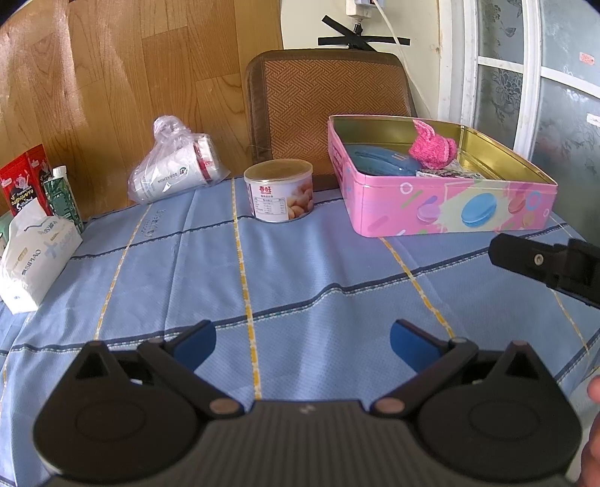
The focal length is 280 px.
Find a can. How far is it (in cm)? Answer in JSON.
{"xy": [280, 185], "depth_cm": 29.7}
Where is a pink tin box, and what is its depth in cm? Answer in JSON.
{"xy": [515, 198], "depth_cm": 25.5}
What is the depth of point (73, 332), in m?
0.199
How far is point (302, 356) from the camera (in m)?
0.187
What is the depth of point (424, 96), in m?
0.564
